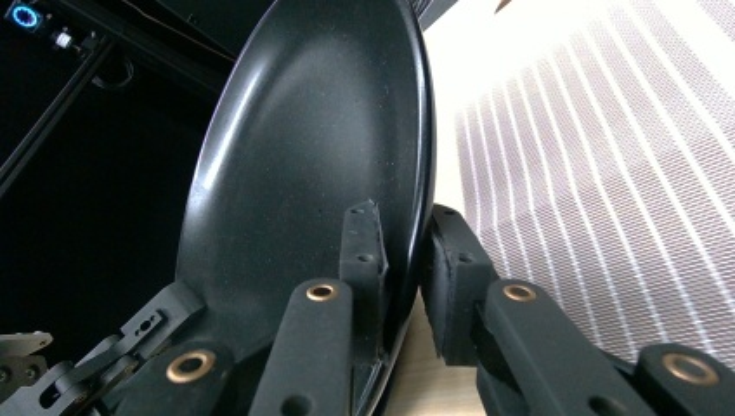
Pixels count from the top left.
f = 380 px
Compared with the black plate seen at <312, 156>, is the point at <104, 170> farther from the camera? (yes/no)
yes

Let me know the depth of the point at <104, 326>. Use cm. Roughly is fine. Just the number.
115

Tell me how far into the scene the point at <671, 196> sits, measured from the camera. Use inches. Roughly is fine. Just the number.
7

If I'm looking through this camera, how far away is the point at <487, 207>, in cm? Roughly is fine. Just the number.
26

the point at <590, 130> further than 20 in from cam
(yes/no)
no

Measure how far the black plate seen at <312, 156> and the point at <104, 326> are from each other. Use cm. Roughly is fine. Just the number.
129

